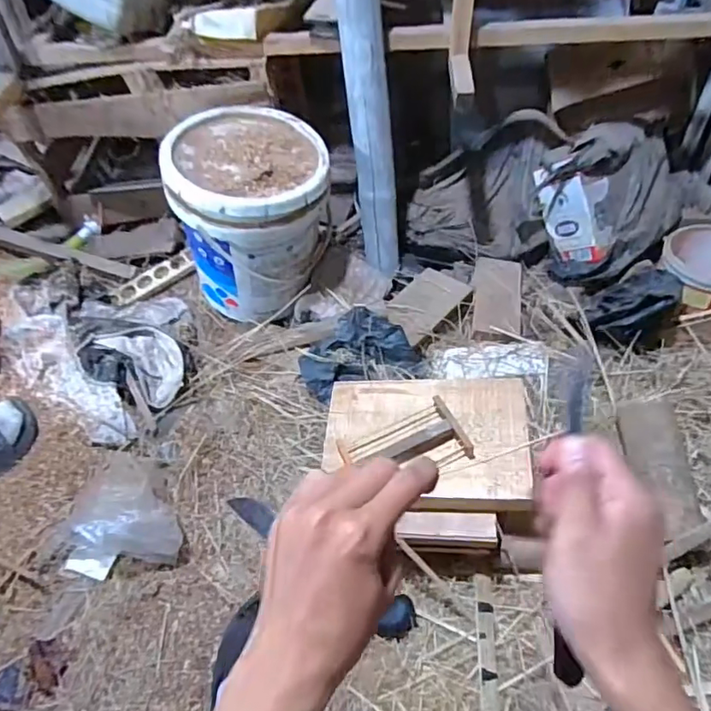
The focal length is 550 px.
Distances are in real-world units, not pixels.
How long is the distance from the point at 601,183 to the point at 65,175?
1221 millimetres

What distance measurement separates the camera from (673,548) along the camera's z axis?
0.743m

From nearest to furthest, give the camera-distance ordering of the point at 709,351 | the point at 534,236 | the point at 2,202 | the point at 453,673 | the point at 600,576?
1. the point at 600,576
2. the point at 453,673
3. the point at 709,351
4. the point at 534,236
5. the point at 2,202

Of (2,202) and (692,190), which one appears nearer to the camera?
(692,190)

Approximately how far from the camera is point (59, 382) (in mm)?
1041

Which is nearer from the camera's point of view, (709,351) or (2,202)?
(709,351)

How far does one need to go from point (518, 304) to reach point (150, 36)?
0.882 meters

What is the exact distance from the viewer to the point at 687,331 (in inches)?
39.29

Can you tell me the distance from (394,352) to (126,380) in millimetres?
506

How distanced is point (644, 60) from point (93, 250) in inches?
52.54

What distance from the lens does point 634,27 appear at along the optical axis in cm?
119.6

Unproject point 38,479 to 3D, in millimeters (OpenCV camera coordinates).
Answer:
(-540, 216, 932)

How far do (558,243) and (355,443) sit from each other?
2.377 feet

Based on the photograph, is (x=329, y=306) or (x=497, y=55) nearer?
(x=329, y=306)

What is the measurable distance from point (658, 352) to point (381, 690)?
0.744m

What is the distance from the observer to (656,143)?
1.165 meters

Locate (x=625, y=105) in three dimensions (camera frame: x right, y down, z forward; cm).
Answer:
(62.8, -57.2, 128.4)

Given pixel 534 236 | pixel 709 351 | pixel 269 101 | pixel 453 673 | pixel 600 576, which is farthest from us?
pixel 534 236

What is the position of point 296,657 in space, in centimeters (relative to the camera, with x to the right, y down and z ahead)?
(-2.8, 14.6, 25.4)

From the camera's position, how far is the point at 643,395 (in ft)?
3.061

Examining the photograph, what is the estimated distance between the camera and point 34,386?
104.8 cm

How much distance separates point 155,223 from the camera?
1.421 metres

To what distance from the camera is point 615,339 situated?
0.993 m
